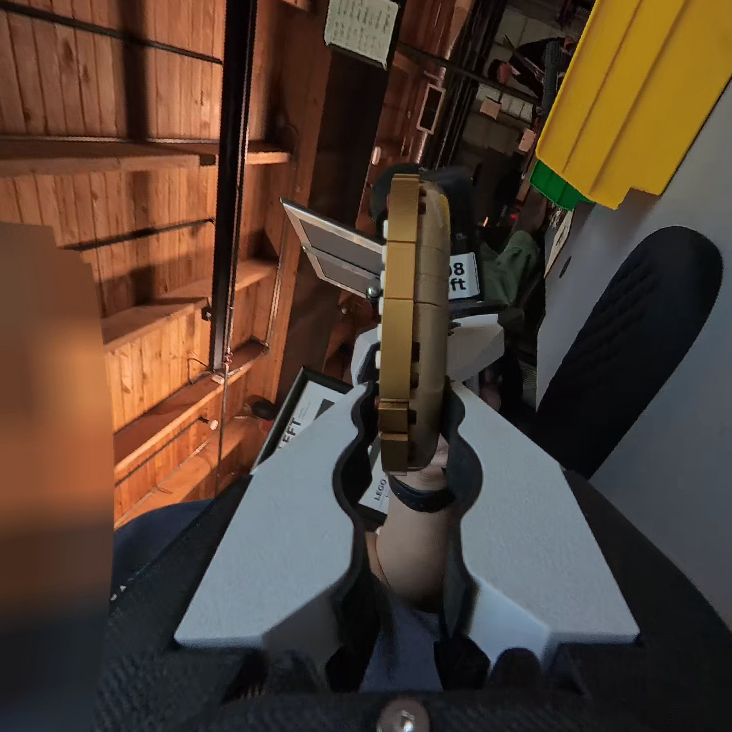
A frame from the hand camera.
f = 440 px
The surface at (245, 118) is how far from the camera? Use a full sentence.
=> From where the picture was taken, the surface at (245, 118) is about 12.8 feet away.
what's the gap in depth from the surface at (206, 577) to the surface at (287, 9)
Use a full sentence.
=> Subtracting the depth of the surface at (206, 577) from that of the surface at (287, 9) gives 15.4 feet.
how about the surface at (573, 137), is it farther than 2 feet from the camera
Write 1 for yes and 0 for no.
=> 0
